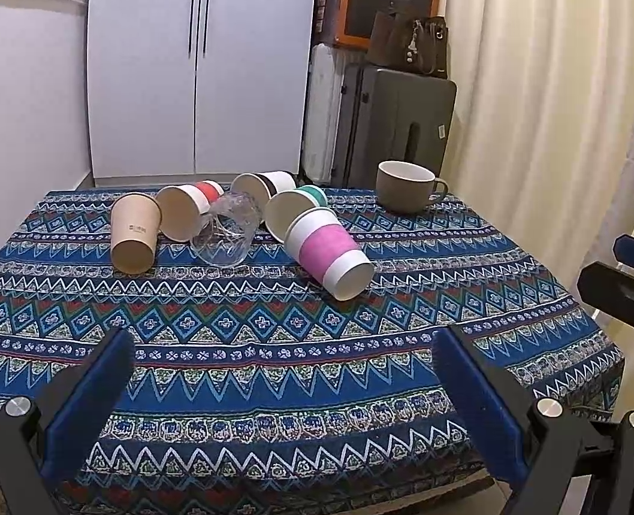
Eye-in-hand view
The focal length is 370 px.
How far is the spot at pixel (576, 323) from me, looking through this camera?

39.9 cm

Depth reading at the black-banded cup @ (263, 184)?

48.3 cm

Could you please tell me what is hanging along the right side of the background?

It is a cream-coloured curtain.

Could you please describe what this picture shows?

Several disposable cups and a mug sit on a table covered with a blue patterned cloth, with a gripper's fingers in the foreground and a white cabinet, a suitcase and a curtain behind.

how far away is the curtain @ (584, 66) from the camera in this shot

70.7 cm

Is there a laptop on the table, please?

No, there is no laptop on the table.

